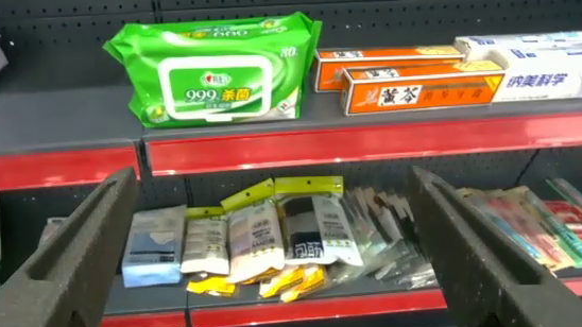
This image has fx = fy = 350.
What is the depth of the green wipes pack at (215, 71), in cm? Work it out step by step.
Physical size ≈ 18.4 cm
Edges: (130, 77), (309, 65)
Size in the image = √((309 − 130)² + (77 − 65)²) = 179 px
Distance = focal length × physical size / size in the image = 350 × 18.4 / 179 = 36.0 cm
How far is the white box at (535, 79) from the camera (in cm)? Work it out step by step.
Physical size ≈ 6.0 cm
Edges: (535, 50), (535, 99)
Size in the image = 99 − 50 = 49 px
Distance = focal length × physical size / size in the image = 350 × 6.0 / 49 = 42.9 cm
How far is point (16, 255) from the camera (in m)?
0.79
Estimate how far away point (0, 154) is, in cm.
39.1
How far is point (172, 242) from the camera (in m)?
0.75
